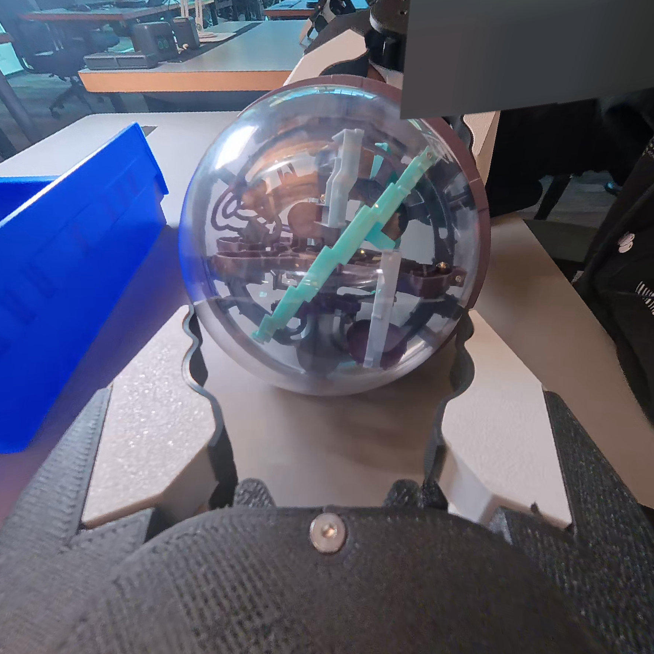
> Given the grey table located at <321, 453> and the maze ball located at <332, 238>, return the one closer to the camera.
The maze ball.
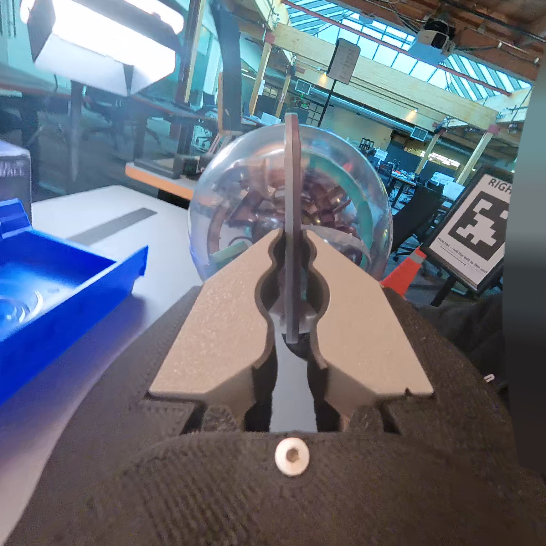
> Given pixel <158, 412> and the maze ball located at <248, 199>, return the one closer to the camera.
Pixel <158, 412>.
